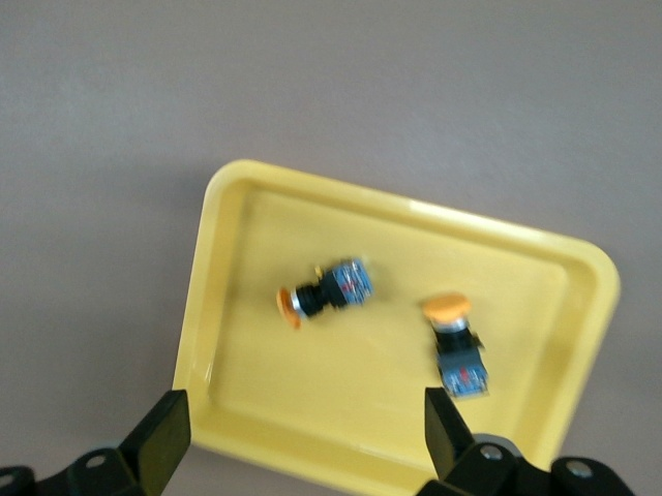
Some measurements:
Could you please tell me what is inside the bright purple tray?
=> The tray is yellow, not purple; it holds two small components with orange ends.
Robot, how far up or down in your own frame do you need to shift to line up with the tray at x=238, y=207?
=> up: 7.5 cm
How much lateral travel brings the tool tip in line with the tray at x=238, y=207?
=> left: 7.0 cm
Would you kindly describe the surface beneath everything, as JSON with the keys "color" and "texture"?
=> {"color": "grey", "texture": "smooth"}
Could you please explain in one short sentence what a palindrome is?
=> A palindrome is a word or phrase that reads the same forwards and backwards.
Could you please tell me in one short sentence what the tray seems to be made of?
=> The tray seems to be made of smooth plastic.
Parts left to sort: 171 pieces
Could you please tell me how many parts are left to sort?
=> 171 pieces
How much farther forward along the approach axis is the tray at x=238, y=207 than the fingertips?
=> 19.6 cm
